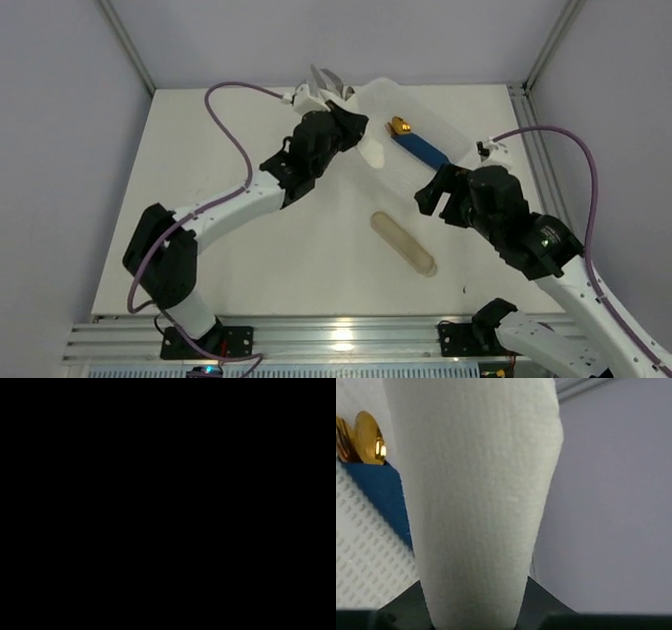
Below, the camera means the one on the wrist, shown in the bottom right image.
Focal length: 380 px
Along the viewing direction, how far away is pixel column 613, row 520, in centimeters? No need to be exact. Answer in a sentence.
The depth of pixel column 613, row 520 is 70 centimeters.

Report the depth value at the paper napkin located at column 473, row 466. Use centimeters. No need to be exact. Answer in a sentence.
Looking through the camera, the paper napkin located at column 473, row 466 is about 7 centimeters away.

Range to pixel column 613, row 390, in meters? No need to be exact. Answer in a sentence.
Seen from the camera, pixel column 613, row 390 lies at a depth of 0.73 meters.

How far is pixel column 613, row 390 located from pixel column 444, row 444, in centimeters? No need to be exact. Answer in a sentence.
The real-world distance between pixel column 613, row 390 and pixel column 444, row 444 is approximately 73 centimeters.

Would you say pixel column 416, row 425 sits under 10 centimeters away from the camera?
yes

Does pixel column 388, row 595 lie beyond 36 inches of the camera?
no

